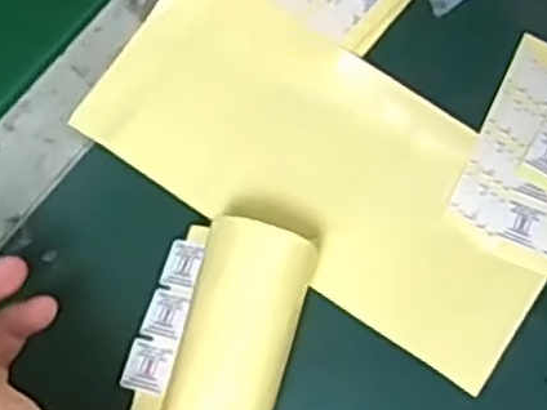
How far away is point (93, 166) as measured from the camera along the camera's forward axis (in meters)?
0.402

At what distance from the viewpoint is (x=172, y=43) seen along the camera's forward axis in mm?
407

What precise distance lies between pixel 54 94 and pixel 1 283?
0.350ft

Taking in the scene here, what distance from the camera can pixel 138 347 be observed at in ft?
1.218

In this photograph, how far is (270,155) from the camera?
39.4 centimetres

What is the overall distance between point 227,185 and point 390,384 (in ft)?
0.351

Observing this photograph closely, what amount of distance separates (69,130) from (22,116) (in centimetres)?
2.2

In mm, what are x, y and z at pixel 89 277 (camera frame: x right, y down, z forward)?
(-75, 30, 386)

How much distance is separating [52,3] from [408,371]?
13.16 inches

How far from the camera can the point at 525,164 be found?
385 mm

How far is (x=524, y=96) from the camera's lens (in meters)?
0.395

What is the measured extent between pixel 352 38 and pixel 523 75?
0.077 metres

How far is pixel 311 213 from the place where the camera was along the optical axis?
1.272 feet

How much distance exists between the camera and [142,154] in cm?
39.9

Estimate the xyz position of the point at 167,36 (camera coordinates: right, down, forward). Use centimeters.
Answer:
(-4.7, -7.4, 40.8)

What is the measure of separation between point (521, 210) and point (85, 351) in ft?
0.612

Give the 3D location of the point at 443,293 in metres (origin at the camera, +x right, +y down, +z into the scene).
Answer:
(0.070, 0.036, 0.377)

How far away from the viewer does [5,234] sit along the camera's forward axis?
0.395 metres
